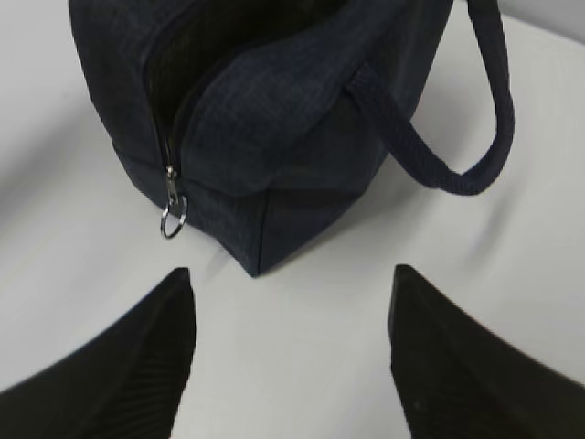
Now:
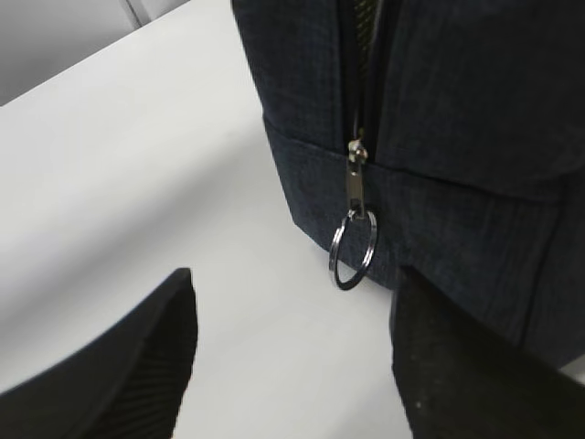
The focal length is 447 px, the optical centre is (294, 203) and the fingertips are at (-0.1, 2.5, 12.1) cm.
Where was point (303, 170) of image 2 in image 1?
[139, 172]
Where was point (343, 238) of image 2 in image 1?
[167, 214]
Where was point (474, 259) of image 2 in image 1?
[233, 220]
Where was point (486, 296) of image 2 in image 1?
[241, 235]
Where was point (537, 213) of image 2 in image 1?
[260, 201]
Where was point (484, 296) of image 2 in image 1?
[240, 235]
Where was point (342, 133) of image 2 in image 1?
[161, 161]
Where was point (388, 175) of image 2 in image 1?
[188, 182]
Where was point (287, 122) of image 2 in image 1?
[127, 149]
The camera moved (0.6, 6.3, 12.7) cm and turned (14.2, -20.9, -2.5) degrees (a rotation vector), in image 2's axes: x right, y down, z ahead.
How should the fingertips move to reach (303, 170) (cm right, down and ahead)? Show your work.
In image 1: (139, 172)
Lens distortion: small
Corrected for the turn = (139, 172) rotated by (-14.2, 20.9, 2.5) degrees = (307, 281)
Disparity in y = 281 - 170 = 111 px
Pixels from centre = 281 - 203 = 78 px
Depth = (focal length × move down - pixels from centre × move ahead) / disparity = (447 × 6.3 - 78 × 12.7) / 111 = (2816.1 - 990.6) / 111 = 1825.5 / 111 = 16.4 cm
Right of the camera = (x - centre x) × depth / focal length = (303 - 294) × 16.4 / 447 = 0.3 cm
Down from the camera = (y - centre y) × depth / focal length = (170 - 203) × 16.4 / 447 = -1.2 cm
Offset = (right, down, depth) - fingertips = (0.3, -1.2, 16.4) - (-0.1, 2.5, 12.1) = (0.4, -3.7, 4.3) cm
Between the fingers? no
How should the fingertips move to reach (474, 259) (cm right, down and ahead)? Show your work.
In image 1: (233, 220)
Lens distortion: small
Corrected for the turn = (233, 220) rotated by (-14.2, 20.9, 2.5) degrees = (397, 338)
Disparity in y = 338 - 259 = 79 px
Pixels from centre = 338 - 203 = 135 px
Depth = (focal length × move down - pixels from centre × move ahead) / disparity = (447 × 6.3 - 135 × 12.7) / 79 = (2816.1 - 1714.5) / 79 = 1101.6 / 79 = 13.9 cm
Right of the camera = (x - centre x) × depth / focal length = (474 - 294) × 13.9 / 447 = 5.6 cm
Down from the camera = (y - centre y) × depth / focal length = (259 - 203) × 13.9 / 447 = 1.7 cm
Offset = (right, down, depth) - fingertips = (5.6, 1.7, 13.9) - (-0.1, 2.5, 12.1) = (5.7, -0.8, 1.8) cm
Between the fingers? no
